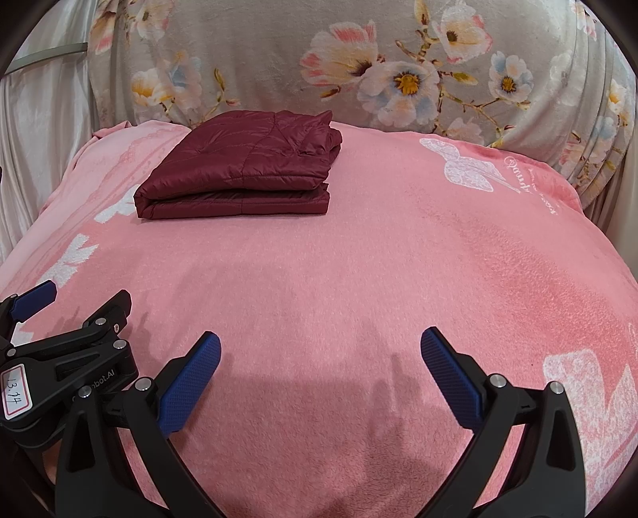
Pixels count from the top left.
Say the depth of the point at column 406, row 252. Give it in inches. Tell me briefly. It's 9.0 inches away.
is the camera less than 2.9 inches away from the point at column 147, row 323
(Y/N) N
Depth reading at the point at column 232, row 144 (inches)? Tell me briefly. The point at column 232, row 144 sits about 11.2 inches away.
If I'm looking through this camera, how far away is the point at column 172, row 297 (inches)? Tell me briefly. I'd estimate 6.9 inches.
Identify whichever of the point at column 328, row 358 and the point at column 166, row 177 lies farther from the camera. Tell me briefly. The point at column 166, row 177 lies farther out.
Is the camera more than 10 inches away from the point at column 471, row 142? (Y/N) Y
